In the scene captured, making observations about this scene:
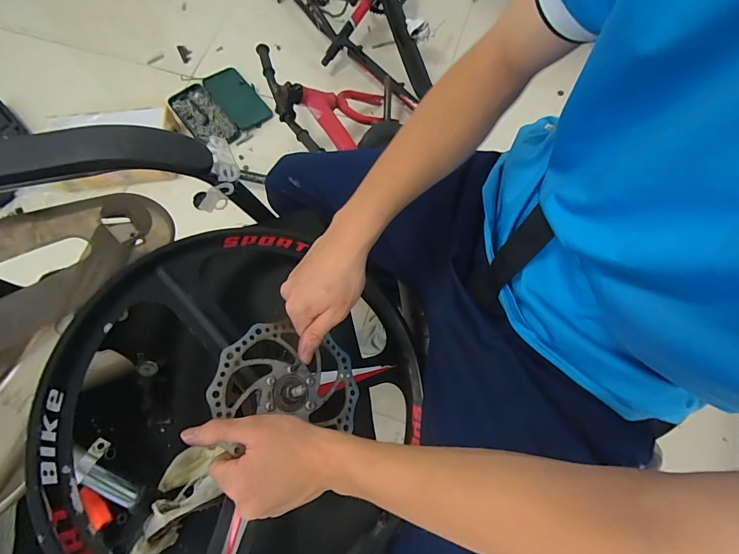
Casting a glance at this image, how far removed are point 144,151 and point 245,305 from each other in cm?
22.7

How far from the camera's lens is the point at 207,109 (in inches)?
45.08

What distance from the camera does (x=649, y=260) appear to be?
25.2cm

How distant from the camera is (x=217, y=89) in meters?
1.166

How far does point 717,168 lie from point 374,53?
1252 millimetres

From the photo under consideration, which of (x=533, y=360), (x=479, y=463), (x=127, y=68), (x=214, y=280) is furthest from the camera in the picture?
(x=127, y=68)

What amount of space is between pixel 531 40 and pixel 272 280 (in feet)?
1.312

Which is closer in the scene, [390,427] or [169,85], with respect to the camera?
[390,427]

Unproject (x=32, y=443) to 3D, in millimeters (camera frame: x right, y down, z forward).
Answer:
(-274, 135, 301)

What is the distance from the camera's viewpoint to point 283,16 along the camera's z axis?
52.63 inches

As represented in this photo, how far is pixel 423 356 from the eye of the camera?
0.547 m

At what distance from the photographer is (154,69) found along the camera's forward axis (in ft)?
3.947

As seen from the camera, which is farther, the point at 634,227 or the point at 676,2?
the point at 634,227

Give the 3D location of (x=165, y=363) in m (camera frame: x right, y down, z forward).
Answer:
(-0.264, 0.112, 0.480)

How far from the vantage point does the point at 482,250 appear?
0.486 meters

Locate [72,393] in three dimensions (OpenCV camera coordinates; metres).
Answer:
(-0.267, 0.105, 0.334)

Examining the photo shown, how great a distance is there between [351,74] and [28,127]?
3.378ft

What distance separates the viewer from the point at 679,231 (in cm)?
23.0

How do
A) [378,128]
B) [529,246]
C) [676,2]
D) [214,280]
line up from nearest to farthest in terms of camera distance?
[676,2], [529,246], [214,280], [378,128]

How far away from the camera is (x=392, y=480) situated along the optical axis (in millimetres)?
283

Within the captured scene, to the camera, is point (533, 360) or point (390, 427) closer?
point (533, 360)

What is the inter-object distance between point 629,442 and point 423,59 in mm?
1218

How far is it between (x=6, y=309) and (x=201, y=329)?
175 mm
